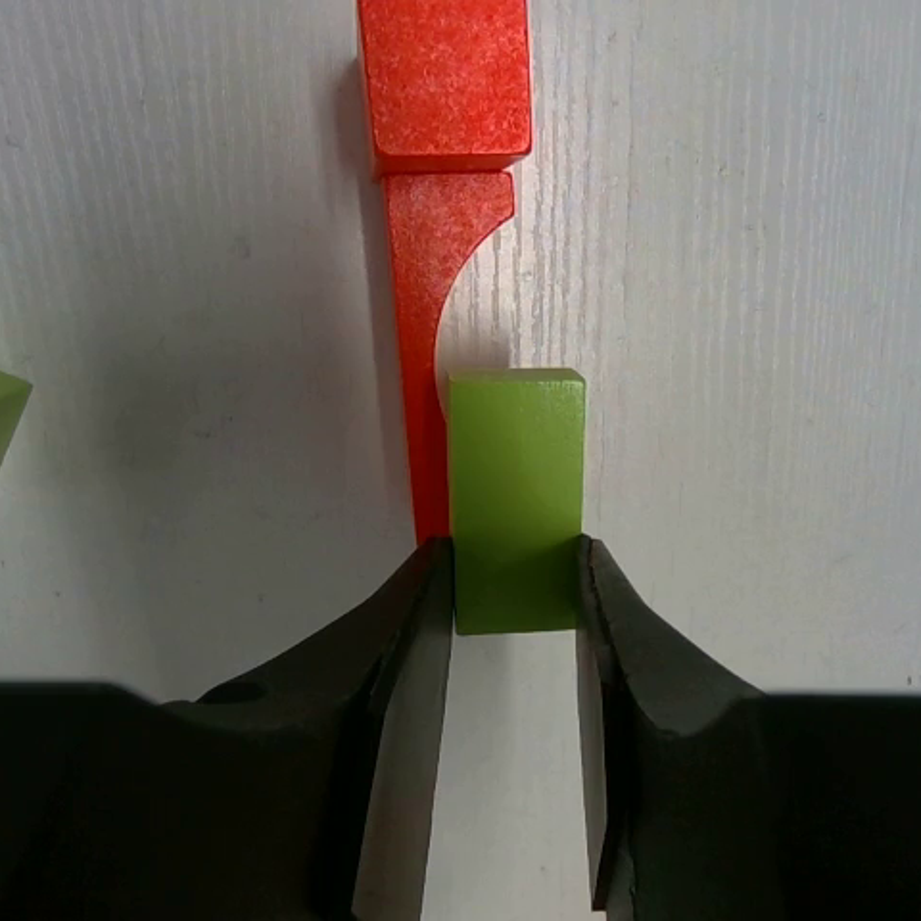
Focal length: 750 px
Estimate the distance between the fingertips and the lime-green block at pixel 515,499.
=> The separation between the fingertips and the lime-green block at pixel 515,499 measures 15 mm.
